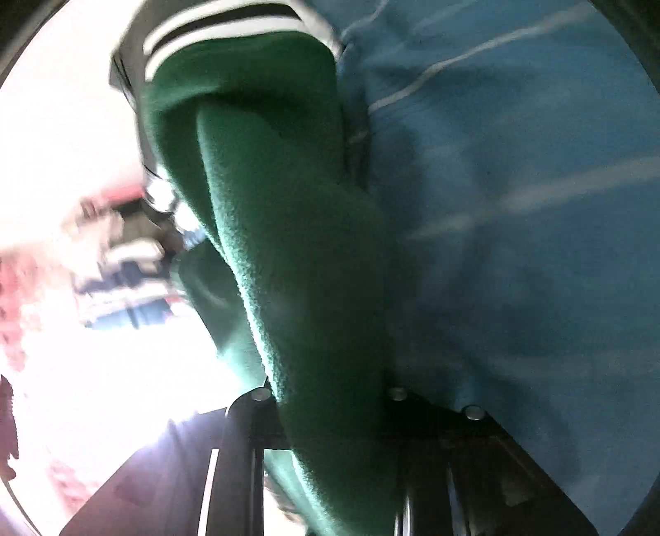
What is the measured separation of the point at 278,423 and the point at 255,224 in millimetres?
65

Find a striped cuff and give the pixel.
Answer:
(222, 24)

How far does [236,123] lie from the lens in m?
0.062

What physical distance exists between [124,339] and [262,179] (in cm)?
202.4

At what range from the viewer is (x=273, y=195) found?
6.6 cm

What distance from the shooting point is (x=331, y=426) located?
7.1 centimetres

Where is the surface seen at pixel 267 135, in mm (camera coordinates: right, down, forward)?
(-18, -43, 65)

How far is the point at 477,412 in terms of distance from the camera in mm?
68

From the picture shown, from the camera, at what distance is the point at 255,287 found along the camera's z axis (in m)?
0.070

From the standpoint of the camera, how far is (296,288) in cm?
7.0

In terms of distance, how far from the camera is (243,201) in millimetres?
65

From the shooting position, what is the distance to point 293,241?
0.223ft

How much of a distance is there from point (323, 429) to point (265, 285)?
48mm

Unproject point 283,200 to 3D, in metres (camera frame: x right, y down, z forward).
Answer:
(-0.012, -0.022, 0.066)

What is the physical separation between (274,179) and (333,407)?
2.76 inches
